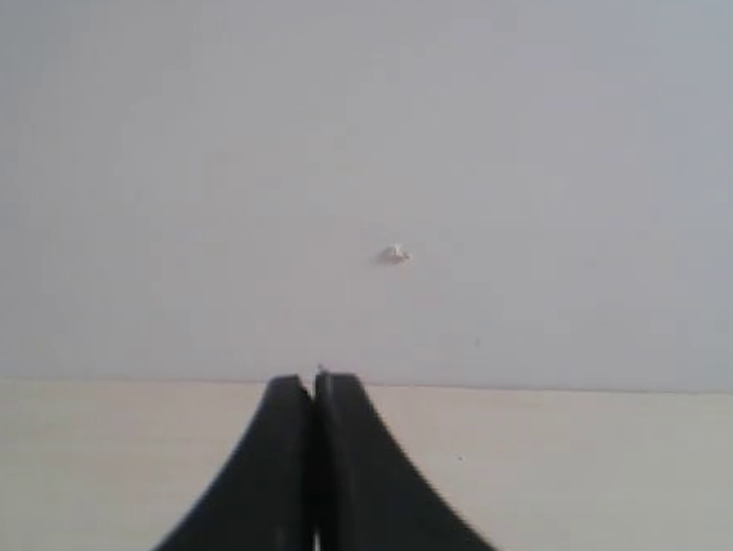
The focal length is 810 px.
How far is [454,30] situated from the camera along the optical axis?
1.977ft

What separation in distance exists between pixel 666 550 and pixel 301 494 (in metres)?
0.535

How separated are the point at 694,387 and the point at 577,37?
0.345 metres

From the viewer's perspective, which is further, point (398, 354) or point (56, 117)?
point (398, 354)

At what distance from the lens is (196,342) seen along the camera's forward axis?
69.5cm

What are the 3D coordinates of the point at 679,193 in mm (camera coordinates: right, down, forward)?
(254, -68, 682)

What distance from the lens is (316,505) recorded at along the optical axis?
10.0 cm

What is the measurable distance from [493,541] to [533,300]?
231mm

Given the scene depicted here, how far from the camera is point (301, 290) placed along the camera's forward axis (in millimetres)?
684

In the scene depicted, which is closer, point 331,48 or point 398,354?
point 331,48

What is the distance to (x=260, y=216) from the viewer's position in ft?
2.134

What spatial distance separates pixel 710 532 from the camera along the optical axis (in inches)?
22.91

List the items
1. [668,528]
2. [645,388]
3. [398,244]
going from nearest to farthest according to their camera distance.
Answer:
[668,528] → [398,244] → [645,388]

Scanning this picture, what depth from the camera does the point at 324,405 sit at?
105 millimetres

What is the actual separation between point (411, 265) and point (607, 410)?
0.720ft

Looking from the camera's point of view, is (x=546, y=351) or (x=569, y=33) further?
(x=546, y=351)

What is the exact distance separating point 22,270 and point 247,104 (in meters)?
0.233

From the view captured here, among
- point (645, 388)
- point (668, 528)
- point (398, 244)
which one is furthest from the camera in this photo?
point (645, 388)

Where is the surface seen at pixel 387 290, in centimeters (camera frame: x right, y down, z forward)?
(1.7, 1.2, 69.2)

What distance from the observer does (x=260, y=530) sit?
0.078 m

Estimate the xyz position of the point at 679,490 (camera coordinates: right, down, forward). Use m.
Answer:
(0.227, 0.156, 0.629)

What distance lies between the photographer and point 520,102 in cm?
63.3

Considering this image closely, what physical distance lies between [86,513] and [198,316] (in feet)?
0.650
